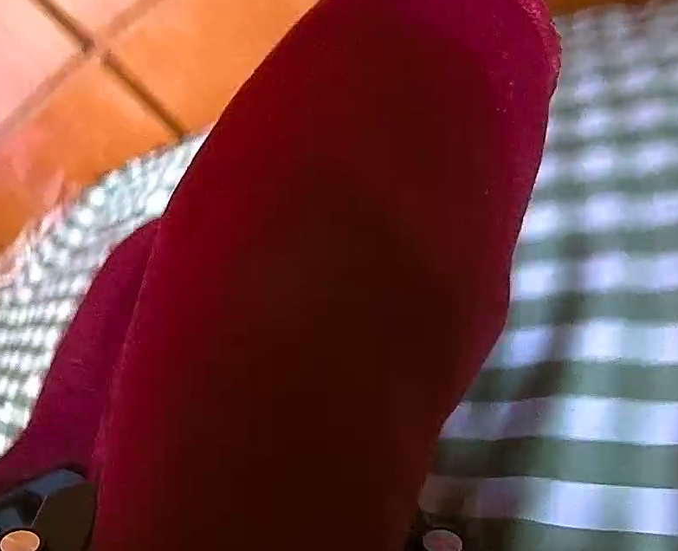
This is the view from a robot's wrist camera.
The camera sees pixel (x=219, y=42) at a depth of 20in.
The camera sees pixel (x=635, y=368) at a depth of 6in.
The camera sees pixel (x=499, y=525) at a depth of 6in.
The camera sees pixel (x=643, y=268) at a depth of 7in.
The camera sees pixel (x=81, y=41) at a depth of 21in.
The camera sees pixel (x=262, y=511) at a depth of 3in.
